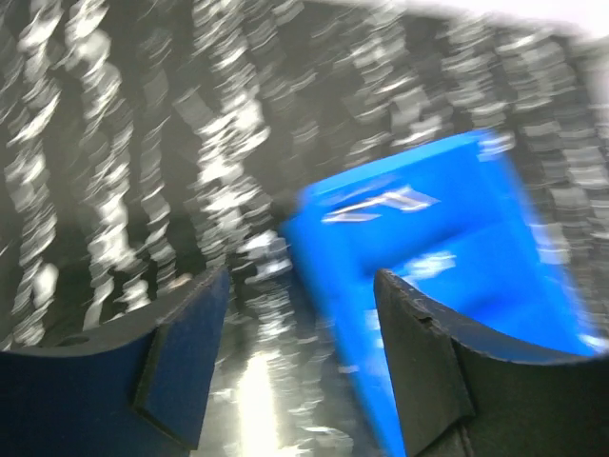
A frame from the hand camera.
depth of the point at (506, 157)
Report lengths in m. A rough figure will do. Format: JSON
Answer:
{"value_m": 0.48}
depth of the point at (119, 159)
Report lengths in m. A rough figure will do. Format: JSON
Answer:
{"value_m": 0.34}
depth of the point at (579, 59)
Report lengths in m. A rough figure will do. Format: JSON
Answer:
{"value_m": 0.58}
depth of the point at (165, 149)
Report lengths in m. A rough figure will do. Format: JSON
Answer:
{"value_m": 0.35}
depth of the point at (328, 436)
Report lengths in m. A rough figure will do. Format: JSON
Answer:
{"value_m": 0.33}
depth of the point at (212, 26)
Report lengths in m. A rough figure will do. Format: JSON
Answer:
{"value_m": 0.40}
